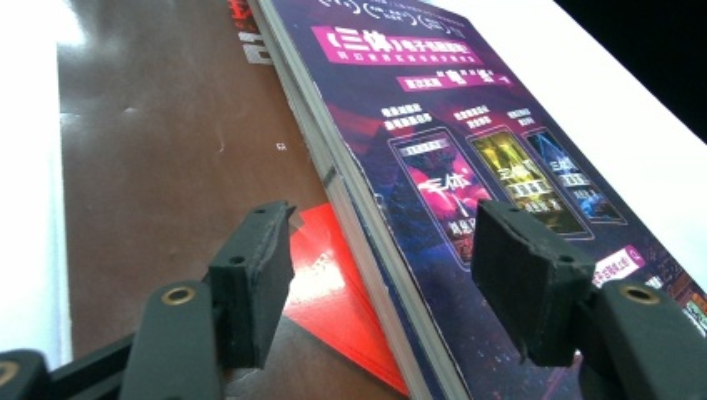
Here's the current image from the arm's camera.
**Estimate the camera's range to pixel [442, 199]. Give it in cm.**
13.1

**If I'm looking through this camera, how far away is pixel [522, 175]? Give it in cm.**
16.4

**Looking at this photo, what's the depth of pixel [512, 62]? Give it in cm.**
26.4

**Compared with pixel [686, 70], is pixel [84, 222] closer to the camera? (Y/N)**
Y

